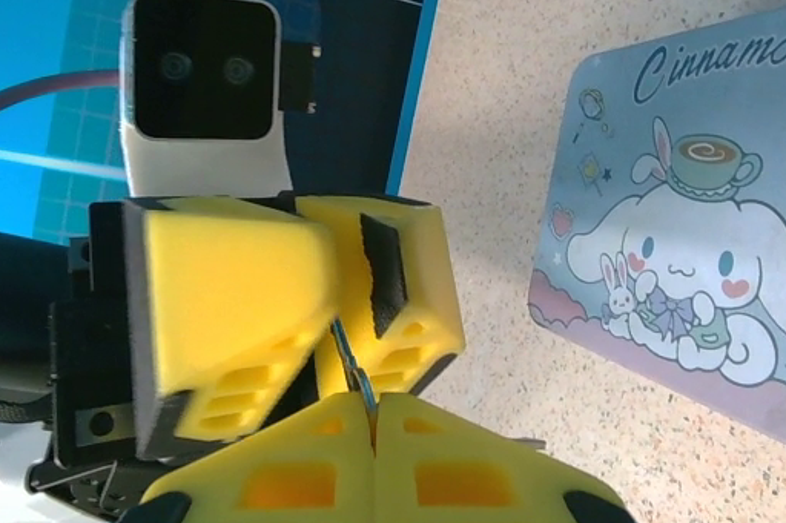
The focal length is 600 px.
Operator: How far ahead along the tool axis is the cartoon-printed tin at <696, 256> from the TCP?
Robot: 11 cm.
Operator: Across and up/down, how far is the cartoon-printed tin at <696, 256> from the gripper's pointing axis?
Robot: Right: 11 cm, down: 3 cm.
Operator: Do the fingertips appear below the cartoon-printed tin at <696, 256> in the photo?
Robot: Yep.
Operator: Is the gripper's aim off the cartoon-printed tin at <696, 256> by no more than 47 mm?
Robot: Nope.
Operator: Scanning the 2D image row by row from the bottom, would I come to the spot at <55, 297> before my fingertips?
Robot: Nope.
